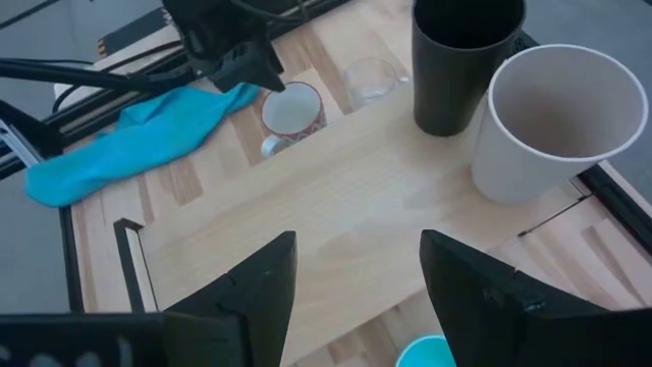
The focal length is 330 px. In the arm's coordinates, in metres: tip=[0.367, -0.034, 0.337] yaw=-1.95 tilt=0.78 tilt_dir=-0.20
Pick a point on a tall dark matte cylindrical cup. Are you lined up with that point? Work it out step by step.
Tall dark matte cylindrical cup: at (465, 30)
Going straight down, the gripper lands at: (379, 295)
Gap right in the picture ≈ 0.085 m
Gap up in the picture ≈ 0.203 m
Picture right, in the arm's axes = (cos(yaw), sin(yaw)) = (cos(-1.95), sin(-1.95)) = (-0.370, -0.929)
Picture up, in the arm's axes = (-sin(yaw), cos(yaw)) = (0.929, -0.370)
Move = gap right × picture right + gap up × picture up = 0.085 × (-0.370, -0.929) + 0.203 × (0.929, -0.370) = (0.157, -0.154) m
Target = tip + move = (0.367, -0.034) + (0.157, -0.154) = (0.524, -0.188) m
Distance to move = √(0.157² + (-0.154)²) = 0.220 m
Lined up (within 0.02 m)? 0.220 ≥ 0.02, so no
